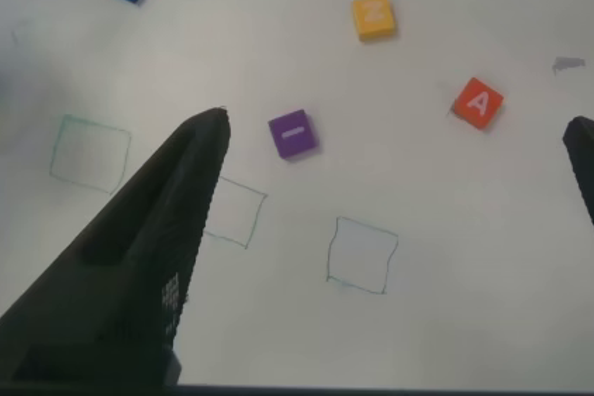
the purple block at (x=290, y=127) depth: 35.3 centimetres.
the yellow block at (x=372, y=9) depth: 36.8 centimetres.
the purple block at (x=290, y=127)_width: 2.9 centimetres.
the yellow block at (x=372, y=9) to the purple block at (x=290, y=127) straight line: 11.6 centimetres.
